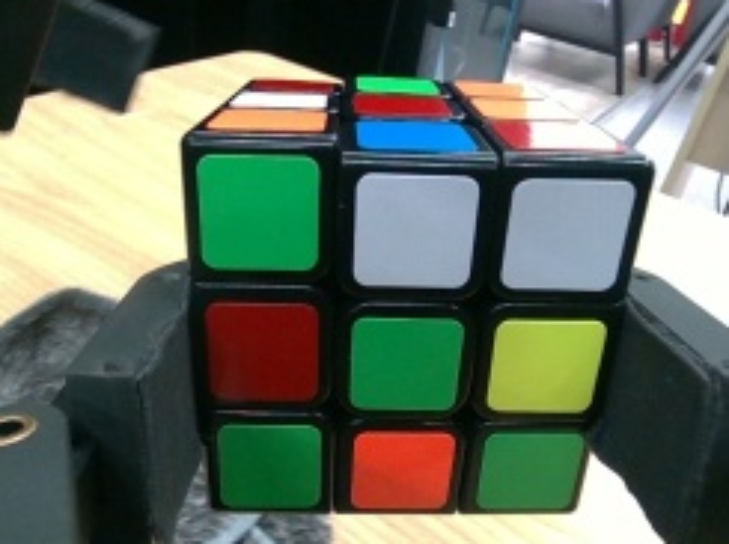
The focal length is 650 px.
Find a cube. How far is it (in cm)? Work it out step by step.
Pixel: (412, 310)
Edge pixels: (188, 295), (626, 295)
Span in the image = 626 - 188 = 438 px
Physical span: about 5.6 cm
Distance = focal length * physical span / span in the image = 650 * 5.6 / 438 = 8.3 cm
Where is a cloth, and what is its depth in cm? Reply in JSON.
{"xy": [13, 355], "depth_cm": 24.0}
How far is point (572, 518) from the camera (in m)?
0.24
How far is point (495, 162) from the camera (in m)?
0.08
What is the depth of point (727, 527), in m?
0.07
